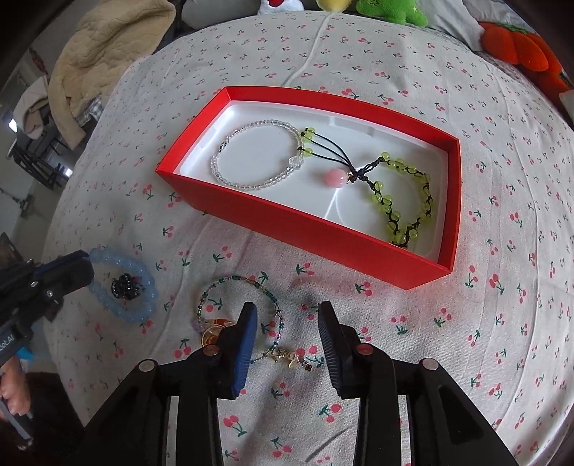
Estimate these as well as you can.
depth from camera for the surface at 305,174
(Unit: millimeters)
125 mm
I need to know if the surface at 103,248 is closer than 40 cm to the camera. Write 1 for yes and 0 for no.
1
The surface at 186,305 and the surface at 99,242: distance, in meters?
0.150 m
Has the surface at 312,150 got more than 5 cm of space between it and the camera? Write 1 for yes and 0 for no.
1
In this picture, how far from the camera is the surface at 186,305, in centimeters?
14.7 cm
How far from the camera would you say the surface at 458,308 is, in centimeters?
11.3 cm
